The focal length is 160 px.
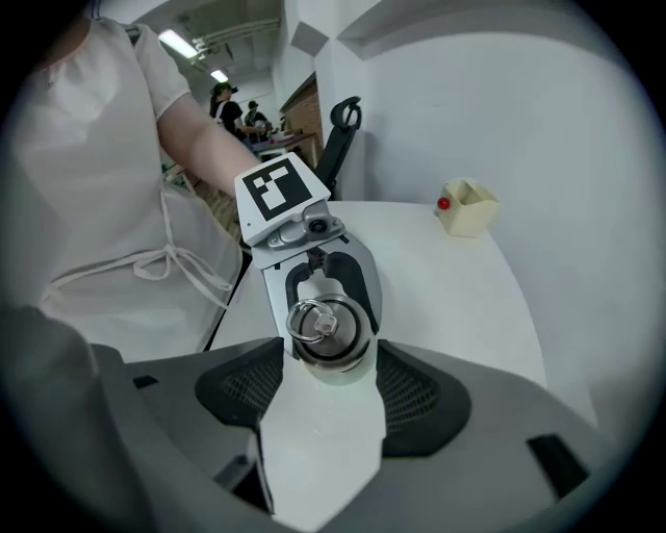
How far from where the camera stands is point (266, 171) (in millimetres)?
137

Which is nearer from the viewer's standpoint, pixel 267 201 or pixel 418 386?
pixel 418 386

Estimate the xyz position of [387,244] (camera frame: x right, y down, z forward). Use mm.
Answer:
(125, -47, 341)

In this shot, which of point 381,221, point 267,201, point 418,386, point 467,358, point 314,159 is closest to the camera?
point 418,386

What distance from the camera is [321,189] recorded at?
146 mm

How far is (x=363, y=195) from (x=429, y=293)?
4.141 ft

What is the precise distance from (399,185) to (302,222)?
0.95 m

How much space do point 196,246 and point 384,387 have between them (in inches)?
12.42

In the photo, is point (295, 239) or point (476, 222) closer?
point (295, 239)

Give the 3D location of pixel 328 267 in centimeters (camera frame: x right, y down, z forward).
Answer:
(-0.5, 0.3, 18.5)

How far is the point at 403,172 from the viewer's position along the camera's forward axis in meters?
0.78

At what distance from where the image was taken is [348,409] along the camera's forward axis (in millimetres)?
163

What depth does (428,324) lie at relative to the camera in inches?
8.61

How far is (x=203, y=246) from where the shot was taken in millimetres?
235

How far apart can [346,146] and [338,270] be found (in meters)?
0.66

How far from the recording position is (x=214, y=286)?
252mm

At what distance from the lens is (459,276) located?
0.26m
